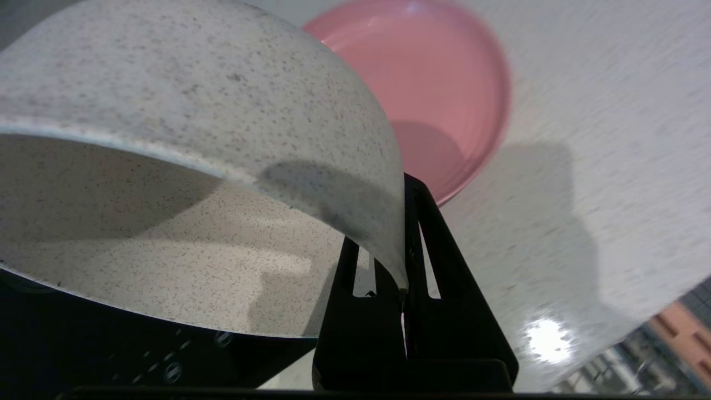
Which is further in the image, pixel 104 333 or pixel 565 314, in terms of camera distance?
pixel 104 333

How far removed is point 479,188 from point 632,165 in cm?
9.2

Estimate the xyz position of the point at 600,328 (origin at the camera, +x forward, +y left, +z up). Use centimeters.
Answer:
(20.4, -14.1, -7.2)

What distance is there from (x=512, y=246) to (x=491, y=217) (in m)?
0.023

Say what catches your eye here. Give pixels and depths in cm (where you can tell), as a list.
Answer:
- pale speckled counter (599, 166): 22.8 cm
- pink plate (445, 84)
- small white bowl (194, 144)

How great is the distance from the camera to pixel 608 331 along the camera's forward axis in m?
0.203

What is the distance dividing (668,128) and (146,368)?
0.400m

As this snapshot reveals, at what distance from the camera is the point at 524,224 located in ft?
0.755

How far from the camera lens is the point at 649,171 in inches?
8.64

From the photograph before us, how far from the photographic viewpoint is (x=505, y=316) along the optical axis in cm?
21.8

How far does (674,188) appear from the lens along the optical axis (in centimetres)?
21.4

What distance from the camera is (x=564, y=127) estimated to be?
0.240 meters

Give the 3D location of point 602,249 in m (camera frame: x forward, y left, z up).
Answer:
(0.215, -0.149, -0.028)

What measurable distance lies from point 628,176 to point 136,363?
37.3 centimetres

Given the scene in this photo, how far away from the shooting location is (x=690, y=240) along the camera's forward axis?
0.671 feet

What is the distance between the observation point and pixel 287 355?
0.804 ft
